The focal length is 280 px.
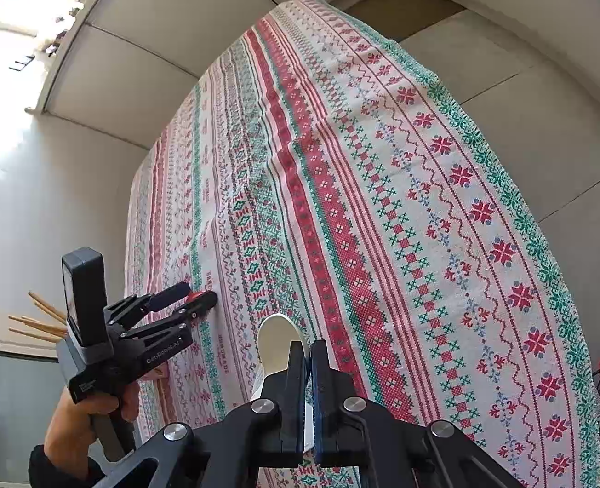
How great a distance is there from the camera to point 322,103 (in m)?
0.27

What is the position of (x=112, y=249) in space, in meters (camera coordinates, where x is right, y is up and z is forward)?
(-0.601, 0.000, 0.764)

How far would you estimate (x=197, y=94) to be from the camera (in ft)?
1.66

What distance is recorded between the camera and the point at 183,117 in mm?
520

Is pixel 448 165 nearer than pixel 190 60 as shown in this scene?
Yes

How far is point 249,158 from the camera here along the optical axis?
1.047 feet

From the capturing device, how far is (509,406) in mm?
111

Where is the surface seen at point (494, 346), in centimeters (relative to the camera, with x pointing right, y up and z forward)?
(11.5, -5.7, 12.9)

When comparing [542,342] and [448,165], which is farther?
[448,165]

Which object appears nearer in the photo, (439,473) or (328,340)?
(439,473)

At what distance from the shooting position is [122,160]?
37.78 inches

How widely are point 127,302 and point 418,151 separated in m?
0.33

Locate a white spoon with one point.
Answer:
(277, 342)

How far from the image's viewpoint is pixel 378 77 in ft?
0.76

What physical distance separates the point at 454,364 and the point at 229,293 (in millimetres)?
219

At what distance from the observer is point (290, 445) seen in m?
0.06

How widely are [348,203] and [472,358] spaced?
0.14 metres

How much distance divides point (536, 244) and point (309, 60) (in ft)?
1.03
